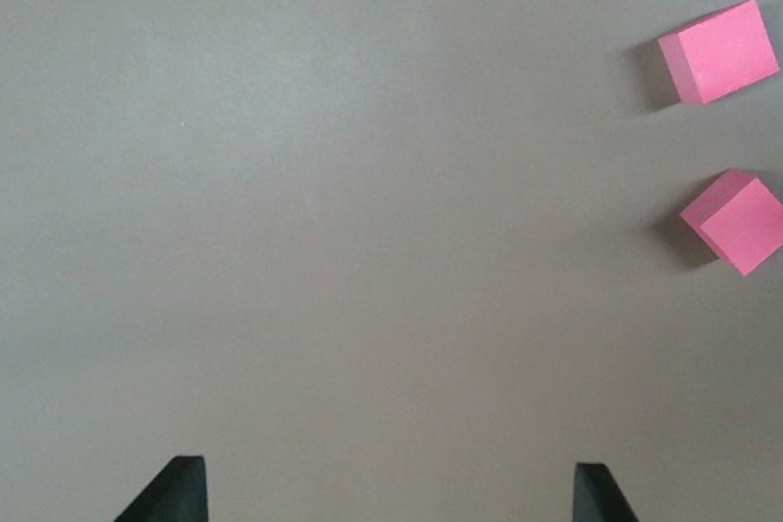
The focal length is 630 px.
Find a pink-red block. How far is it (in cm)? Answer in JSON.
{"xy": [738, 218], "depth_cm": 51.0}
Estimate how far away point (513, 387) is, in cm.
62.8
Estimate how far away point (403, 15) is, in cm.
54.7
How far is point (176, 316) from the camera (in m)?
0.638
